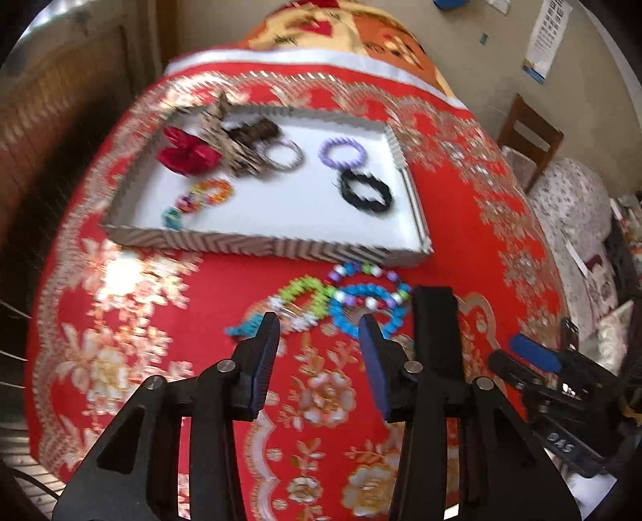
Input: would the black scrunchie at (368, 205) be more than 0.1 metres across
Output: No.
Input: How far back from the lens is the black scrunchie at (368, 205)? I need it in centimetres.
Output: 26.3 centimetres.
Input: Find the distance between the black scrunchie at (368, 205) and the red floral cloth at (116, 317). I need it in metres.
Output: 0.286 metres.
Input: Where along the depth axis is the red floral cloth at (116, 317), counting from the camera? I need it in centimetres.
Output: 17.3 centimetres.
